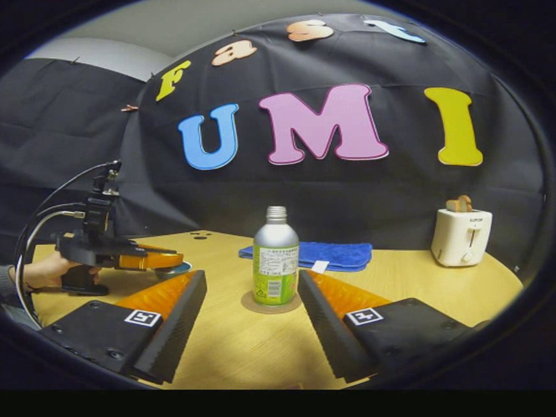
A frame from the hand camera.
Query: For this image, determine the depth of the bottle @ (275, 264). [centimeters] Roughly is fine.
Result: 24
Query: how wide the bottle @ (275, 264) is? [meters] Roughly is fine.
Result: 0.06
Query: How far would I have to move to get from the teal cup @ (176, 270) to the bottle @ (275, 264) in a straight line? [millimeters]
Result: 190
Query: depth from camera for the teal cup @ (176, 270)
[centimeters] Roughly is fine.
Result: 32
